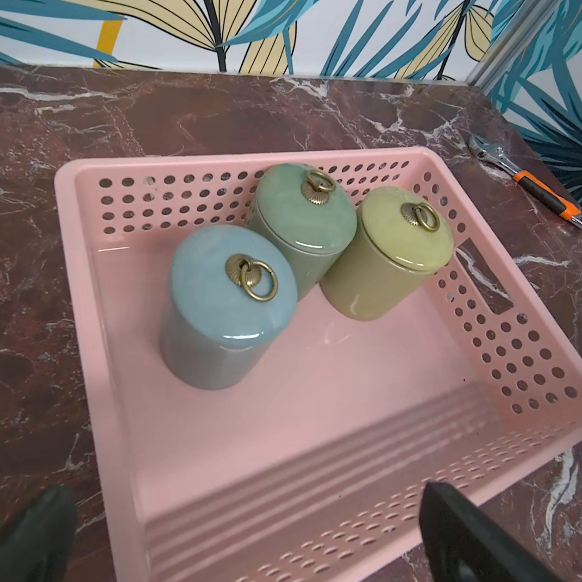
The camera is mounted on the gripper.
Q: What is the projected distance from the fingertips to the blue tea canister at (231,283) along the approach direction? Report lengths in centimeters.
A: 12.5 centimeters.
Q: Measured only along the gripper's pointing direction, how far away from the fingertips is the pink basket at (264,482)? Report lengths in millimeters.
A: 108 millimeters.
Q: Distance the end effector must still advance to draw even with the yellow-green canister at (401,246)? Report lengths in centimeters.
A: 19.3 centimeters.
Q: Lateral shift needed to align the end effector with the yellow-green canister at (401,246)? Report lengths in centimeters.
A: 11.5 centimeters to the right.
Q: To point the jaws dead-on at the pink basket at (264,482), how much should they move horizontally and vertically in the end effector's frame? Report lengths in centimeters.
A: 1.2 centimeters to the right, 13.7 centimeters down.
